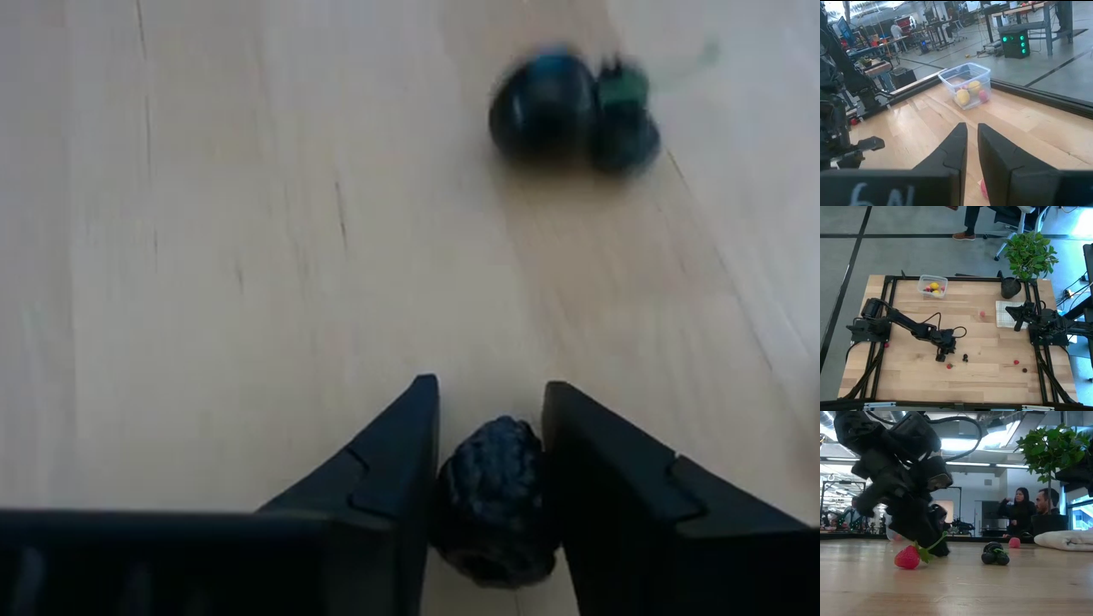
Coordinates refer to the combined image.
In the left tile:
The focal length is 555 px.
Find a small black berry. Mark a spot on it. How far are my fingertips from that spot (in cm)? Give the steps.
Where the fingertips would meet: pixel (486, 410), depth ≈ 11.0 cm
Small black berry: pixel (486, 497), depth ≈ 8.1 cm
Forward = object depth − fingertip depth = 8.1 − 11.0 = -2.9 cm
Right of the fingertips ≈ -0.3 cm
Down from the fingertips ≈ 0.8 cm
Total distance = √(forward² + right² + down²) = √((-2.9)² + (-0.3)² + 0.8²) = 3.0 cm
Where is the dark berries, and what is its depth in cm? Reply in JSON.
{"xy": [569, 112], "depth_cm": 11.3}
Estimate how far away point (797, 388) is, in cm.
11.3
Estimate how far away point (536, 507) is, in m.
0.082
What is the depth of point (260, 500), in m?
0.100
